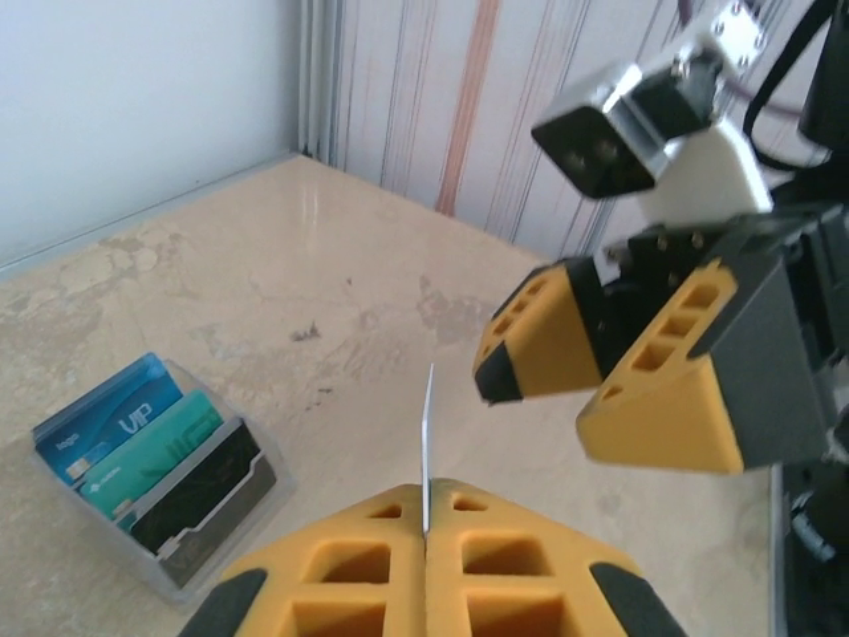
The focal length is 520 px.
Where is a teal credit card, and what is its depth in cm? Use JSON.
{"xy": [146, 458], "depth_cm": 32.4}
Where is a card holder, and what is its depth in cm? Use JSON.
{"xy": [175, 536], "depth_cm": 30.7}
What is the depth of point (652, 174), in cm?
17.6
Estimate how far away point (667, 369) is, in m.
0.137
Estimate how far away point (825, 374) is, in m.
0.152
